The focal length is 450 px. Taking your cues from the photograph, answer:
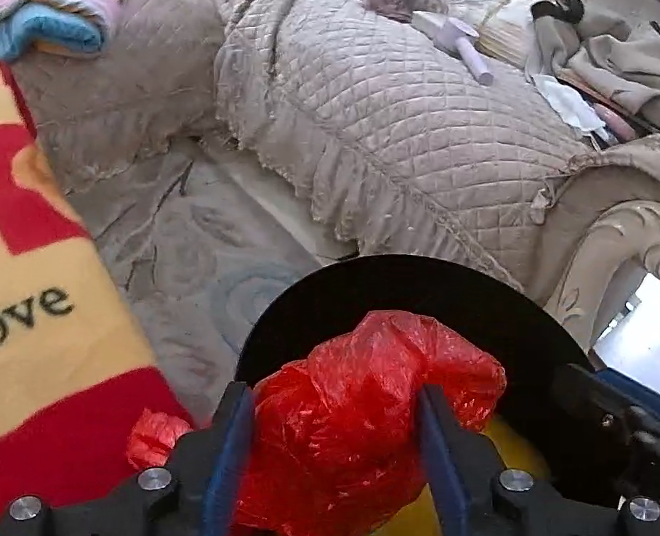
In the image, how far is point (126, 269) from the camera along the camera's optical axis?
827 millimetres

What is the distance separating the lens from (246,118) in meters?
1.013

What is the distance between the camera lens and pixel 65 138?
83.9 cm

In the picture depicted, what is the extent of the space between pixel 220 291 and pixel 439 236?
0.415 meters

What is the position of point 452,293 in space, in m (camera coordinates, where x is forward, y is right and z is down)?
(0.266, 0.074, 0.015)

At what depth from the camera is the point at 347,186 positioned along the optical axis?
0.839 m

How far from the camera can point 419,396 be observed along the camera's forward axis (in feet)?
0.368

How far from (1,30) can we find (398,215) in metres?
0.850

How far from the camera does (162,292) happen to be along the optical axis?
2.651 feet

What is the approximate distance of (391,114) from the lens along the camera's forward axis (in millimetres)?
714

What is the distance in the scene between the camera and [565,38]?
819 millimetres

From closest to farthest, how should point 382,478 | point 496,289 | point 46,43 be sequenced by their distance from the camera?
point 382,478 < point 496,289 < point 46,43

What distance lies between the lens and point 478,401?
12.6cm

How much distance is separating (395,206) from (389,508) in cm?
66.4

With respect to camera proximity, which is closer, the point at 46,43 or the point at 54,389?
the point at 54,389

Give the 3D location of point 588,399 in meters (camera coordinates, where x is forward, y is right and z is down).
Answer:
(0.151, 0.102, 0.051)

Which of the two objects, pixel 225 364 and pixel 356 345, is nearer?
pixel 356 345

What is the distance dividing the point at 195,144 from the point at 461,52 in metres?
0.719

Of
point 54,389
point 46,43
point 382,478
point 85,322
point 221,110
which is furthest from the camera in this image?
point 221,110

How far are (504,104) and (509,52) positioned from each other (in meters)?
0.305

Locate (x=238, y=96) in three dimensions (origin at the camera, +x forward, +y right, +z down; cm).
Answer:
(100.2, -21.7, -41.2)

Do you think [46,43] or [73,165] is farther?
[73,165]

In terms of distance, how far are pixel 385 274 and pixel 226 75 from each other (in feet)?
3.026
